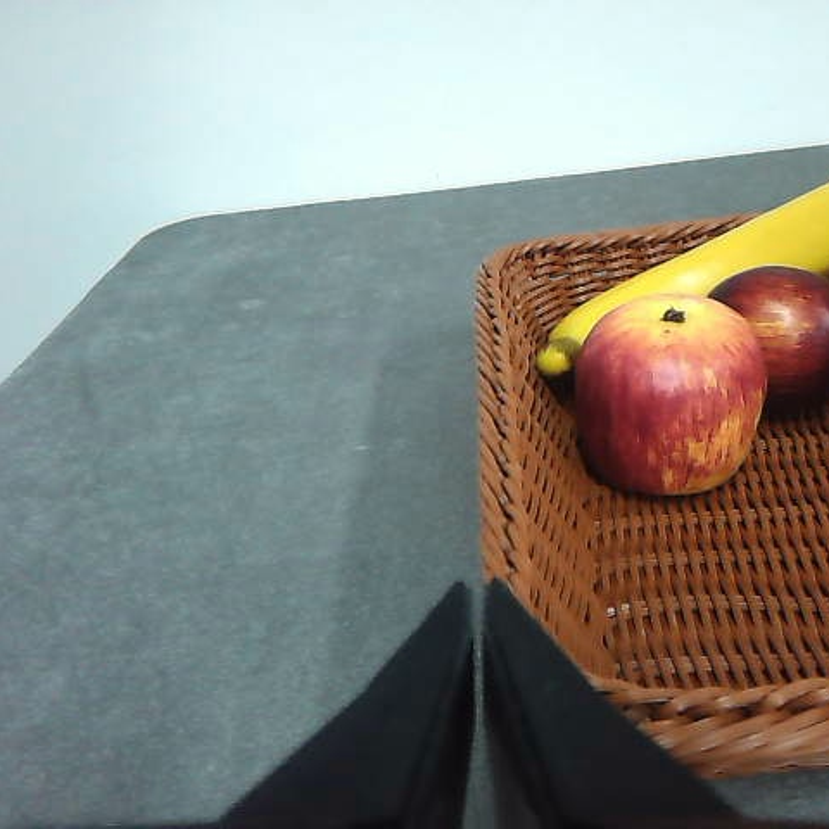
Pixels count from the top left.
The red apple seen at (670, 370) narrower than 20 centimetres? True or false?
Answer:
true
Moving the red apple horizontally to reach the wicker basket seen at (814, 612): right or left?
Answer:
right
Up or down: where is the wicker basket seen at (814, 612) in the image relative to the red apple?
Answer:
down
